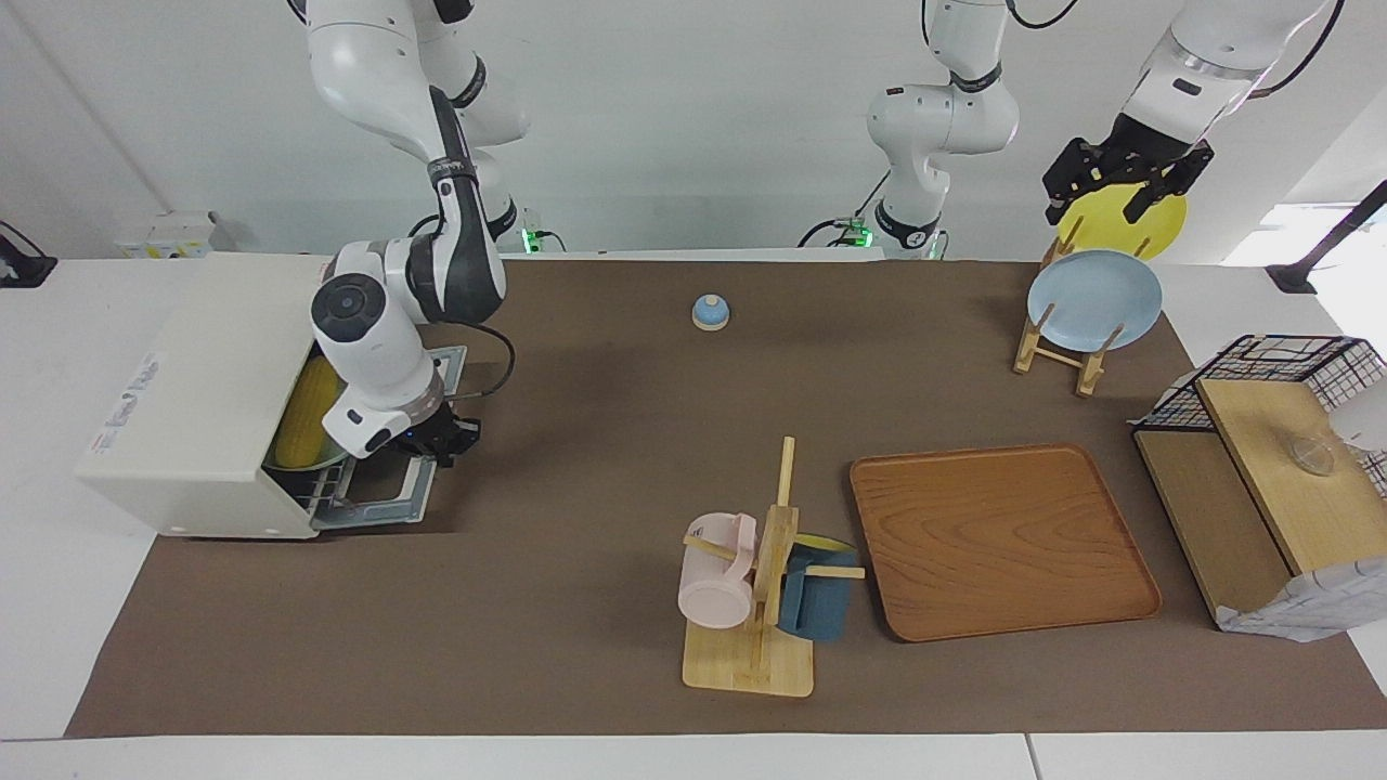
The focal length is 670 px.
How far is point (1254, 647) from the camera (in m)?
0.86
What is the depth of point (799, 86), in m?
1.63
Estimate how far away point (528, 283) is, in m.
1.21
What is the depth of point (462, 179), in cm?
71.5
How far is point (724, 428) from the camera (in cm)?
103.4
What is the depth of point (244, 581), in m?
0.88
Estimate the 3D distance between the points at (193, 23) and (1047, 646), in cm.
198.9
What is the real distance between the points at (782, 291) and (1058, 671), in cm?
71.1
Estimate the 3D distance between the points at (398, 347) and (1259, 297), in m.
1.46
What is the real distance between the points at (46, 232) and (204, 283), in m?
1.54
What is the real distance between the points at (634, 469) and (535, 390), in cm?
21.7
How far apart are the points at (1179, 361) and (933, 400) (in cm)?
45.0
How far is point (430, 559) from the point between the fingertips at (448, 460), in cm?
13.4
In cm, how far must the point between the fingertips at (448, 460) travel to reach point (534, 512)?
14.1
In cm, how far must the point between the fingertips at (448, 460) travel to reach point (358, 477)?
14.1
